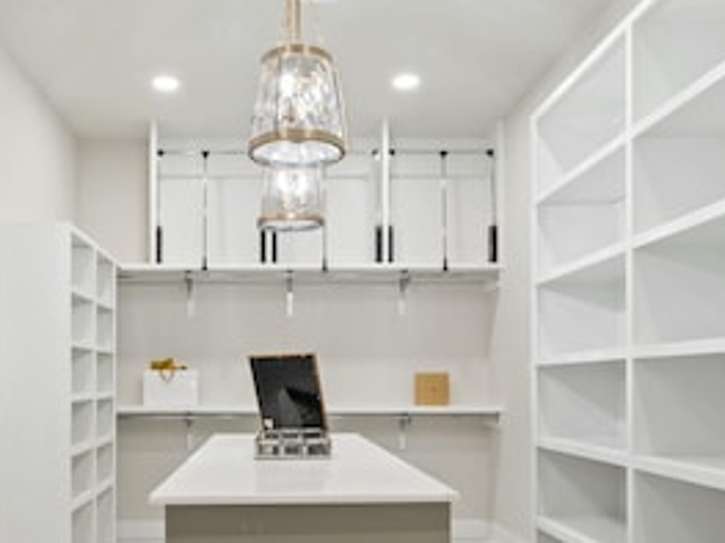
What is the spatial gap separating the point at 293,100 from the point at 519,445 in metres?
3.53

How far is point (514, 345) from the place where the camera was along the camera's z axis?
5.79 m

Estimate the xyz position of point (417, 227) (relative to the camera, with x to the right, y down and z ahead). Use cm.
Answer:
(37, -29, 639)

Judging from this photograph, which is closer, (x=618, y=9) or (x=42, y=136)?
(x=618, y=9)

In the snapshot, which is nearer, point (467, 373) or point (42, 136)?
point (42, 136)

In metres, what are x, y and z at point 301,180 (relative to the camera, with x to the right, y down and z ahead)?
(-0.25, -0.35, 3.51)

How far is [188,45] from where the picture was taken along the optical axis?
4.72 m

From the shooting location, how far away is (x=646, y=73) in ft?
10.7

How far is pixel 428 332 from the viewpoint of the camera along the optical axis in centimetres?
641

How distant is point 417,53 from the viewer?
5.01 meters

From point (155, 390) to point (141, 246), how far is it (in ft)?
3.48

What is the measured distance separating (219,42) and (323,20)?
23.4 inches

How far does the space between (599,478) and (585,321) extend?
735 millimetres

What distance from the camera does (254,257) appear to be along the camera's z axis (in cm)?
626

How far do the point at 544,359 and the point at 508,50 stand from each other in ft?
6.01

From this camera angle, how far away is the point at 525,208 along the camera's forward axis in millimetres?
5610

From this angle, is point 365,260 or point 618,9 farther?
point 365,260

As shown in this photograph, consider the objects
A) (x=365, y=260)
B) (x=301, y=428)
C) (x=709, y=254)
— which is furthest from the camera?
(x=365, y=260)

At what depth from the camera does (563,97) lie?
13.3 feet

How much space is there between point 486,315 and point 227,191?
6.81 feet

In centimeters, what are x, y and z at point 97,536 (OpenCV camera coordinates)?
(-165, 164, 514)

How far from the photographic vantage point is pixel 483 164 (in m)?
6.51

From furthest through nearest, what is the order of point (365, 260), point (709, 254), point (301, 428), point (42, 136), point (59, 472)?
1. point (365, 260)
2. point (42, 136)
3. point (59, 472)
4. point (709, 254)
5. point (301, 428)
